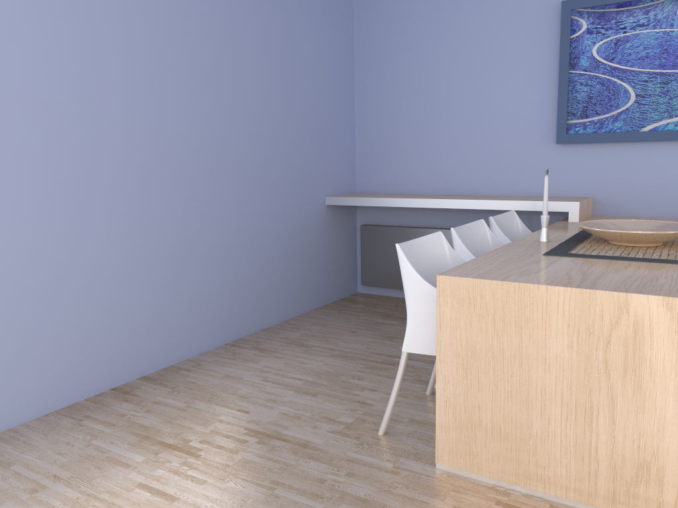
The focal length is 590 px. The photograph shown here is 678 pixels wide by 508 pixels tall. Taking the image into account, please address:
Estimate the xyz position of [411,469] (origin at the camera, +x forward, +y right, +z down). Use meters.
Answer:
(2.13, 0.26, 0.78)

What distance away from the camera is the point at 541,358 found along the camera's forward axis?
188 cm

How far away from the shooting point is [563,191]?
399cm

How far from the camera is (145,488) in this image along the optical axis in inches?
80.5

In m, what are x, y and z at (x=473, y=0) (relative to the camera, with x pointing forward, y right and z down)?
(4.12, 0.95, -1.78)

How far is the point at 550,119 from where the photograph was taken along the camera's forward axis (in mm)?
3965

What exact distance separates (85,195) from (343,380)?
1.55 meters

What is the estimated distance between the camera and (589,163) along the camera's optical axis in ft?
12.7

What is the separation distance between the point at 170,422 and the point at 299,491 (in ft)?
2.69

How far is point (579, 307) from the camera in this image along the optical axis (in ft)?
5.87

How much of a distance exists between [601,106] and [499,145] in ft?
2.32

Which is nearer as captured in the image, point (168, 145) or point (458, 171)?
point (168, 145)

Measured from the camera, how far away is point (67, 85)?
265 cm

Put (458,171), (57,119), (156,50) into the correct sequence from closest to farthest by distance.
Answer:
(57,119)
(156,50)
(458,171)

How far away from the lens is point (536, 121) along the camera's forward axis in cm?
401

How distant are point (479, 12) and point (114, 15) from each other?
8.18ft

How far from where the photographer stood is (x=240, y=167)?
3648 mm

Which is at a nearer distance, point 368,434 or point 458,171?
point 368,434

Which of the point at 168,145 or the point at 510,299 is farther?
the point at 168,145

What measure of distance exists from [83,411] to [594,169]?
334cm

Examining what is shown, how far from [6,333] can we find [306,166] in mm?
2317

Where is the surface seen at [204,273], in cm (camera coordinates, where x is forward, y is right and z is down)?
(345, -79, 11)

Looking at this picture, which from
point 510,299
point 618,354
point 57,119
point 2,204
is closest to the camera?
point 618,354
